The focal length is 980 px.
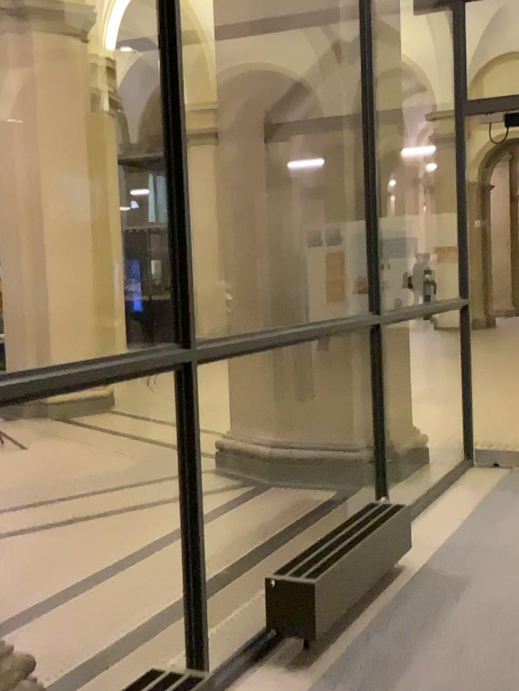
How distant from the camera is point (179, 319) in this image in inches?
124

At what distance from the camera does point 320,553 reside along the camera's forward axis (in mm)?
3868

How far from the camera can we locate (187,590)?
300 cm

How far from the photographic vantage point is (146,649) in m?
3.65

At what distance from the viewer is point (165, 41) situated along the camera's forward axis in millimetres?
2993

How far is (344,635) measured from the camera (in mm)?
3729

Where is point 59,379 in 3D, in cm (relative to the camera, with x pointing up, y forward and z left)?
(-9, 252, 51)

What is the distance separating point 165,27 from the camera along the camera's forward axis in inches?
118

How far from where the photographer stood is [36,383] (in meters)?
2.44

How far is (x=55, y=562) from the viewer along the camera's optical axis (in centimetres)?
468
